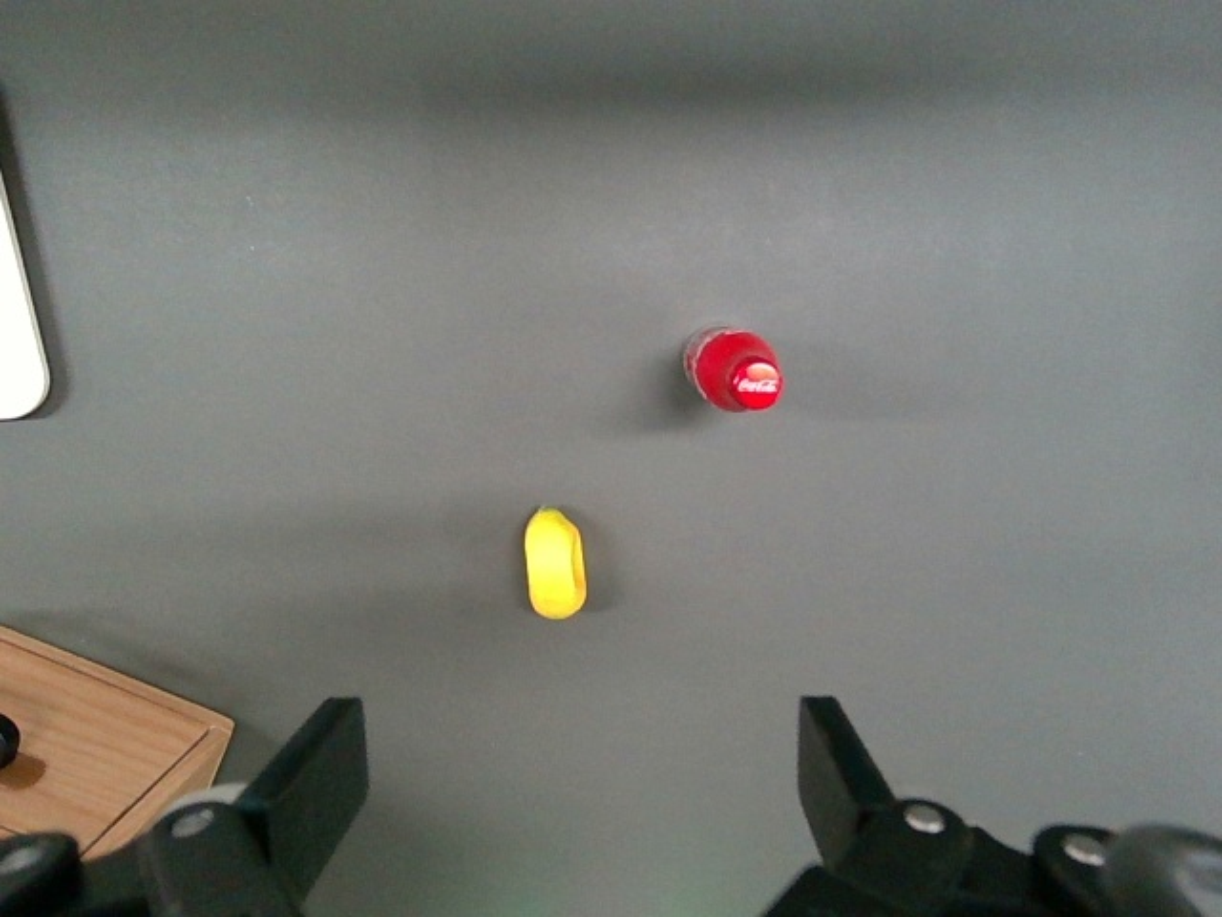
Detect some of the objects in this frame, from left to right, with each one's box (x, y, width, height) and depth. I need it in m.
1. yellow plastic object: [525, 506, 61, 113], 0.554 m
2. red coca-cola bottle: [684, 327, 99, 86], 0.449 m

